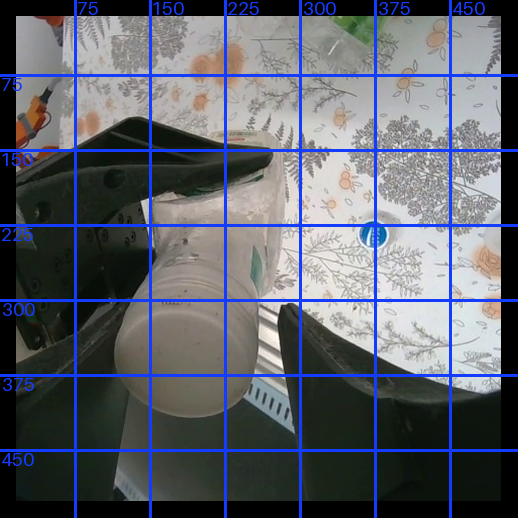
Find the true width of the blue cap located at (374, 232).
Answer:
1.0 inches wide.
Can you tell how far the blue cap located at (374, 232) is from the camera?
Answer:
The camera is 14.1 inches from the blue cap located at (374, 232).
